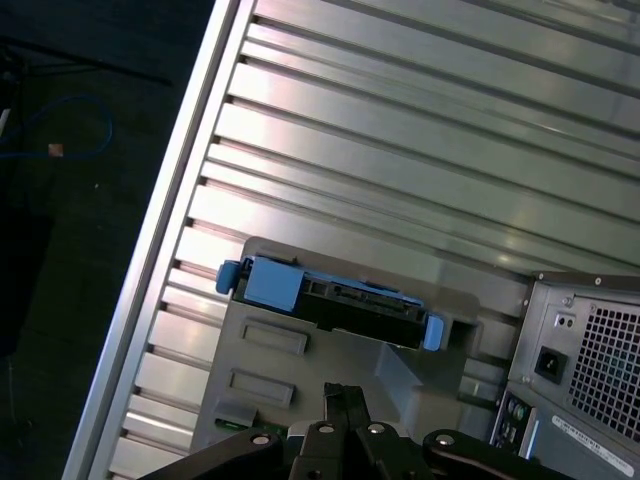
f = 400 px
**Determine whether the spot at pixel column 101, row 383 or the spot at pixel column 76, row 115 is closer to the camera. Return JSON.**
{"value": "spot at pixel column 101, row 383"}

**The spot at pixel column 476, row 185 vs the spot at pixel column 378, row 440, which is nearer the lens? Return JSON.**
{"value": "spot at pixel column 378, row 440"}

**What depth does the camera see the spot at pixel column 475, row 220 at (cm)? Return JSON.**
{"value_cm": 36.3}

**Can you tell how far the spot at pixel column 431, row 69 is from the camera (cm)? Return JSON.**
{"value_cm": 36.7}

